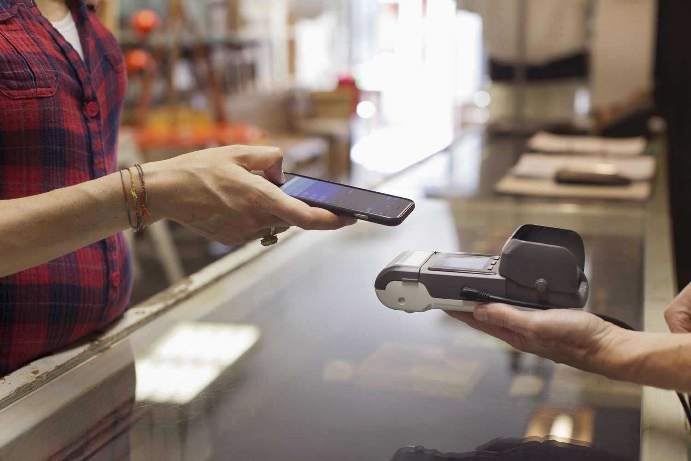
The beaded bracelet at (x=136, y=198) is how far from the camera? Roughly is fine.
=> 794mm.
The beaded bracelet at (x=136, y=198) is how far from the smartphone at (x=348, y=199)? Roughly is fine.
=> 174mm.
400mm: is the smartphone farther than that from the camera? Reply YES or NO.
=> YES.
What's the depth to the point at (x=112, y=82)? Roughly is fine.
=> 962mm.
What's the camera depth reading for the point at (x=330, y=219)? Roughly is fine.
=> 826mm.
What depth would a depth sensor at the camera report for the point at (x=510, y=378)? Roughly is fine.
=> 837mm.
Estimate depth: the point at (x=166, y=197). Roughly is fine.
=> 806mm.
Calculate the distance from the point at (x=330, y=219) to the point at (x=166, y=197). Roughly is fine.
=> 132mm.
